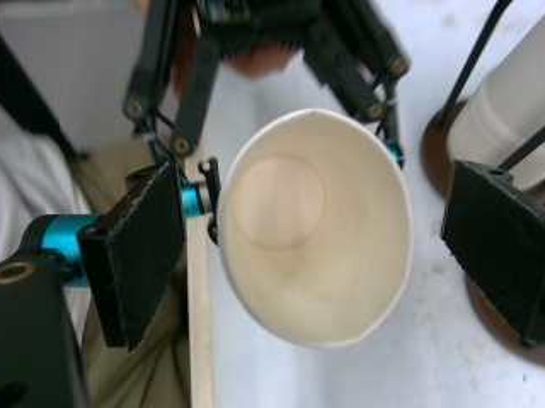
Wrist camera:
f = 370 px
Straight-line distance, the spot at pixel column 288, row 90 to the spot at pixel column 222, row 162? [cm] 8.9cm
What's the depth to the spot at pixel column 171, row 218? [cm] 10.2cm
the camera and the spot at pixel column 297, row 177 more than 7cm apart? yep
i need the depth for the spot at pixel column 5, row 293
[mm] 62mm
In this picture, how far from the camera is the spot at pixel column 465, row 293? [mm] 251mm
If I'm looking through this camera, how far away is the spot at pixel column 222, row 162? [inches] 11.8in
